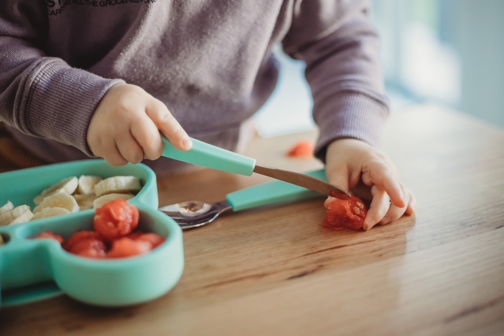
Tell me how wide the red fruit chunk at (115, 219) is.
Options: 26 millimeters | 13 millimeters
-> 26 millimeters
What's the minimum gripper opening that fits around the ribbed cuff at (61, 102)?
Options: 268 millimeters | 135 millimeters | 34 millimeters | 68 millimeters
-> 68 millimeters
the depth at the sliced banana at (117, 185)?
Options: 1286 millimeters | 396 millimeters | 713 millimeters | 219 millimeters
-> 396 millimeters
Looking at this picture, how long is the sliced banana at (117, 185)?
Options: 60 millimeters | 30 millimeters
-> 30 millimeters
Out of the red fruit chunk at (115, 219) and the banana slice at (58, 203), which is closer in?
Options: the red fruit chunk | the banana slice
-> the red fruit chunk
